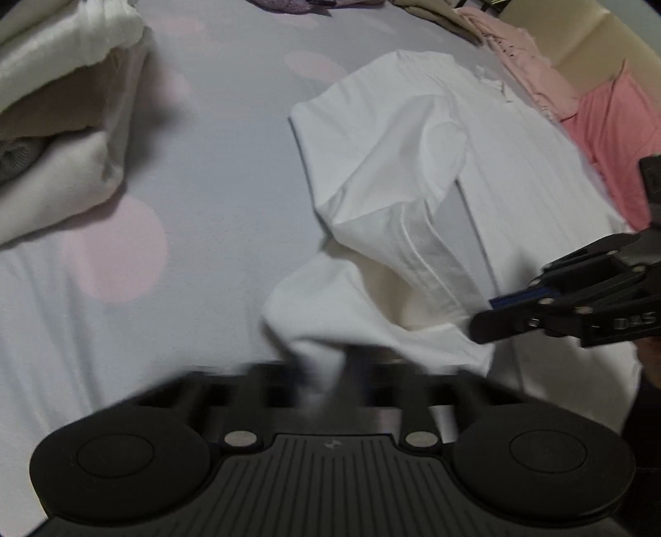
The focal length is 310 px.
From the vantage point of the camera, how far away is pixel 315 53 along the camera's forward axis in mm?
273

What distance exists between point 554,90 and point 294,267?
3.018 ft

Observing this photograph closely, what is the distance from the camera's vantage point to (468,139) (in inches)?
12.04

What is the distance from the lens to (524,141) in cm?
39.1

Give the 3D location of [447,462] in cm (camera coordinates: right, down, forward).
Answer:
(2.2, 3.7, 5.1)

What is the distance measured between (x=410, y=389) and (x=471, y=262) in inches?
6.55

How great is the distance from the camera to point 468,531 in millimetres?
34

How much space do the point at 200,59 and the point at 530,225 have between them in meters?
0.366

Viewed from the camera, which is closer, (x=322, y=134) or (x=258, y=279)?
(x=258, y=279)

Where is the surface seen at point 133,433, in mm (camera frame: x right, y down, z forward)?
(-44, 34, 52)

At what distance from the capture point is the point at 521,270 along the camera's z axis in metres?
0.239

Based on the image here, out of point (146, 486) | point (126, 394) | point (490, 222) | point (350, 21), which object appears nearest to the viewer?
point (146, 486)

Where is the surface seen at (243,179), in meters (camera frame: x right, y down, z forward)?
(-0.055, -0.060, 0.176)

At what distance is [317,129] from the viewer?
0.676ft

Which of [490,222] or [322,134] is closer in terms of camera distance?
[322,134]

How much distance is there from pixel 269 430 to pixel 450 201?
228mm

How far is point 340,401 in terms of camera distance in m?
0.135

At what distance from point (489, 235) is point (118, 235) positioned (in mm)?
268

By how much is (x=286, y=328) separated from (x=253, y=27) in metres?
0.348

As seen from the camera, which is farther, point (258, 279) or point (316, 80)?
point (316, 80)

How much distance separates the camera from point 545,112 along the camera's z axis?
0.573 metres

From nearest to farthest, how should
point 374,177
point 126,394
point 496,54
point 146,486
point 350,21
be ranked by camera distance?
point 146,486, point 126,394, point 374,177, point 350,21, point 496,54

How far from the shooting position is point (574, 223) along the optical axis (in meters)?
0.349
